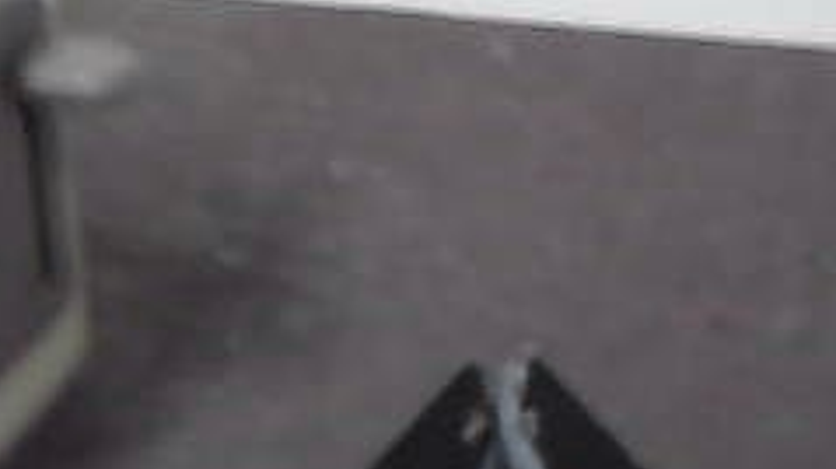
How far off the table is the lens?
roughly 11.7 in

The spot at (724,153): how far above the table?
roughly 0.0 in

